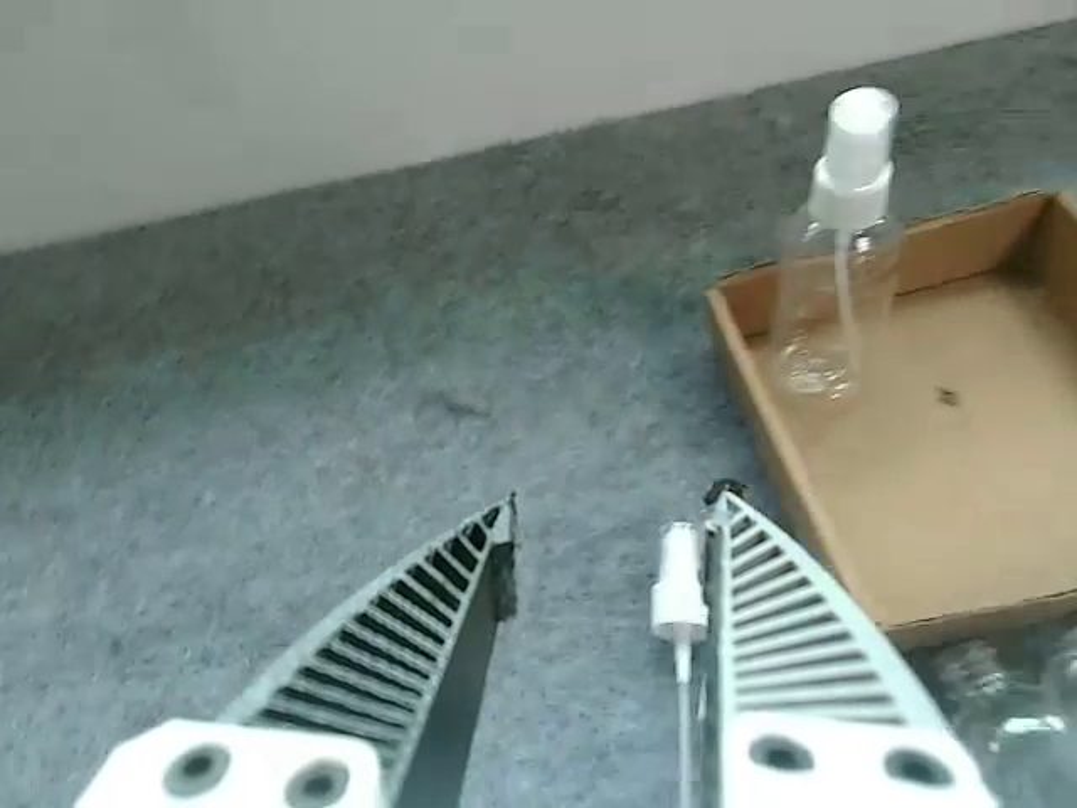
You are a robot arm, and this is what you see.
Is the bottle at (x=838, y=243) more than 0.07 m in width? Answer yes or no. no
